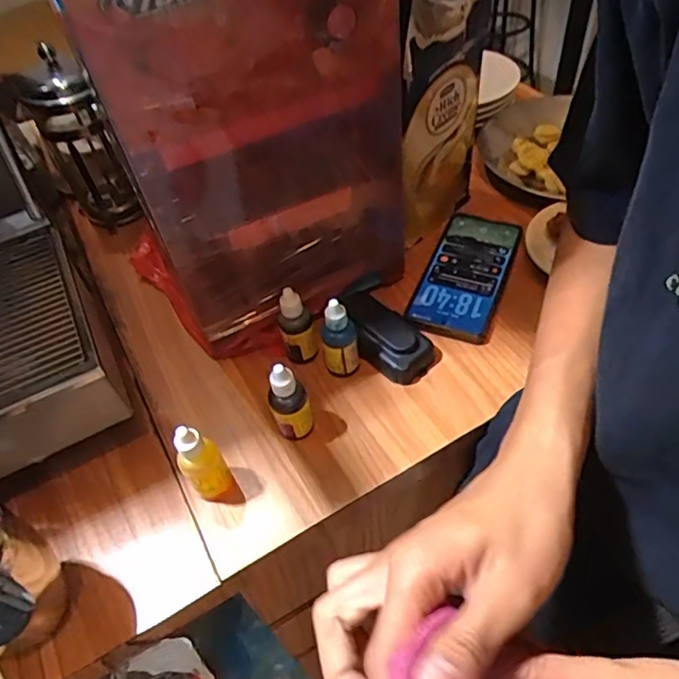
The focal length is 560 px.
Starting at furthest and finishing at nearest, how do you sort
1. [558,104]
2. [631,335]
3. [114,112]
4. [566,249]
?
1. [558,104]
2. [566,249]
3. [114,112]
4. [631,335]

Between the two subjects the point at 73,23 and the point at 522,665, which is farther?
the point at 73,23

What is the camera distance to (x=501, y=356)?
501 millimetres

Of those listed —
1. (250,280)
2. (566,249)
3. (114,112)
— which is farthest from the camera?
(250,280)

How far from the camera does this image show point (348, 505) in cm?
43.0

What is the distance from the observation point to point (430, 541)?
25.8 centimetres

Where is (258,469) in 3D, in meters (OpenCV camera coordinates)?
(-0.066, 0.105, 0.455)

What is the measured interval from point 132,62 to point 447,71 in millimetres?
290

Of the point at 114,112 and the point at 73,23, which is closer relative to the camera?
the point at 73,23

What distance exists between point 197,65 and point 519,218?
0.410 meters

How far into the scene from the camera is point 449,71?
50.0 centimetres

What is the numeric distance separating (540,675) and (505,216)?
491mm

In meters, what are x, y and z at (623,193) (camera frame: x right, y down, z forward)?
(0.164, -0.085, 0.325)

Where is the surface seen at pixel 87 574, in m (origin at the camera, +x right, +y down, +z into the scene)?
(-0.189, 0.176, 0.421)

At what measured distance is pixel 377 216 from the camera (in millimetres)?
503

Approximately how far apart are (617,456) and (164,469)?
0.351 meters

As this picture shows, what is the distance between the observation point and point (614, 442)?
293 mm

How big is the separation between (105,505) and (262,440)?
0.137m

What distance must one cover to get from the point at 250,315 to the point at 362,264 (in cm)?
11.6

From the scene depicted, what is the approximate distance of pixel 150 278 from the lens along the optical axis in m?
0.605

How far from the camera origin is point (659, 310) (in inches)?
9.85

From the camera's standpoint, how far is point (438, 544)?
0.256 meters

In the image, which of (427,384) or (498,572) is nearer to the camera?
(498,572)
